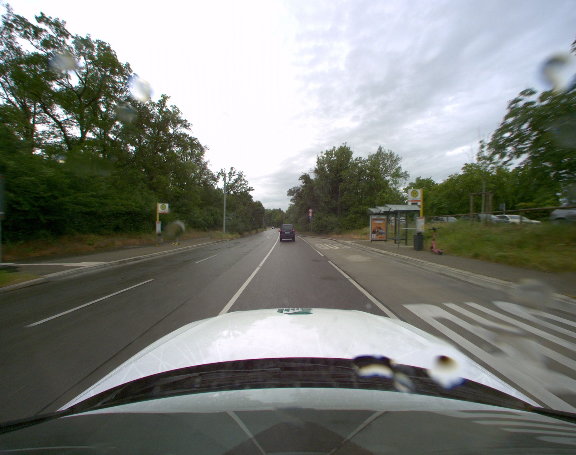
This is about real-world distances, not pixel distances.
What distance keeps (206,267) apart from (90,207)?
1465 cm

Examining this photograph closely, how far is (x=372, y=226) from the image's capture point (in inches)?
705

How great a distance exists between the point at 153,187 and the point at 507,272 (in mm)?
34999

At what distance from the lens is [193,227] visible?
3555 centimetres

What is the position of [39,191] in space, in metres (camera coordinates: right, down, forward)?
(-12.27, -1.66, 10.46)

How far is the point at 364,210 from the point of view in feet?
101

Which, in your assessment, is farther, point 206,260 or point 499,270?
point 206,260

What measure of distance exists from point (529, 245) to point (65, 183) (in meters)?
22.2

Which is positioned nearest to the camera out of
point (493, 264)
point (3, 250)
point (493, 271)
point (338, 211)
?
point (493, 271)

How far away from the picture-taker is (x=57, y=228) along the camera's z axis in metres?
13.9

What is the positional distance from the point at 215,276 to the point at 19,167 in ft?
35.7

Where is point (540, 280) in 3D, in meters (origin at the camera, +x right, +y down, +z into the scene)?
(5.86, 1.26, 5.09)

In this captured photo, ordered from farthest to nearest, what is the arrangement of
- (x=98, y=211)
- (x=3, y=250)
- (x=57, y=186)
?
(x=98, y=211), (x=57, y=186), (x=3, y=250)

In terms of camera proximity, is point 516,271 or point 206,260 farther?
point 206,260

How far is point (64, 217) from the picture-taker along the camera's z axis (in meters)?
13.1

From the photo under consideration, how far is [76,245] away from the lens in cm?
1367

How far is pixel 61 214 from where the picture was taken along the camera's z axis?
13255mm

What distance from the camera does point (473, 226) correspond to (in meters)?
10.7

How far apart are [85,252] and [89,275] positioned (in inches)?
338

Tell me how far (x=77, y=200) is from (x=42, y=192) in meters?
2.76

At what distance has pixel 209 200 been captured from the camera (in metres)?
47.4

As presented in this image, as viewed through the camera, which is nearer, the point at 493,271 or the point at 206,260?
the point at 493,271

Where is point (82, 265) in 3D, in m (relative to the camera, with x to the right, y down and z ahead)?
(-7.74, 1.44, 7.94)
